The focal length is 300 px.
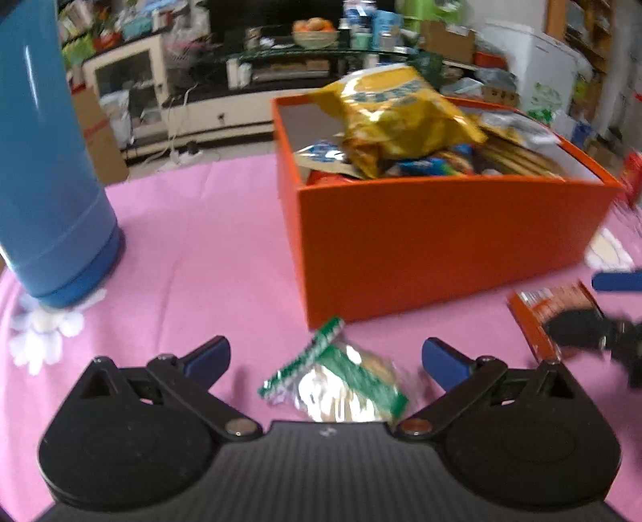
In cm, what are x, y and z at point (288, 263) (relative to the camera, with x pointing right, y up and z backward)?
(-3.2, 0.4, -23.3)

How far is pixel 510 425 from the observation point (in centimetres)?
5.3

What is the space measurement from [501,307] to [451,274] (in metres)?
0.063

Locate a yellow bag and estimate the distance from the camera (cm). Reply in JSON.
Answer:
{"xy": [397, 117], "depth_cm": 17.7}

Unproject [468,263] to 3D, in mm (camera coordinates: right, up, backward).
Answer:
(88, 3, -175)

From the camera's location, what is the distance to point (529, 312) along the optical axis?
0.180 metres

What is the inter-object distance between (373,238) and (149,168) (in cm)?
147.8

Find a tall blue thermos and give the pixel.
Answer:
(44, 161)

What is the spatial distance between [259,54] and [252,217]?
1.300 metres

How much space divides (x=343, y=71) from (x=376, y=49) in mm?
212

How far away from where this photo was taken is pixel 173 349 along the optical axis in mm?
176

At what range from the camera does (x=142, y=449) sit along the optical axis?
4.5 cm

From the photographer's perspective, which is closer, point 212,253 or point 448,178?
point 448,178

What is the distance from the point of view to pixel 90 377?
0.067 meters

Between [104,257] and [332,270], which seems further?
[104,257]

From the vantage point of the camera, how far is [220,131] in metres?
1.270

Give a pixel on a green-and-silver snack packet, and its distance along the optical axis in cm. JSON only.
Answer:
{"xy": [341, 378], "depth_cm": 14.5}

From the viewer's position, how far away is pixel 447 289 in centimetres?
19.2

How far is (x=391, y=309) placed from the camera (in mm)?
193

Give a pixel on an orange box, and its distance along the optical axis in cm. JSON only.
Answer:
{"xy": [441, 237], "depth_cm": 15.4}

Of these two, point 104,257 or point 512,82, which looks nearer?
point 104,257
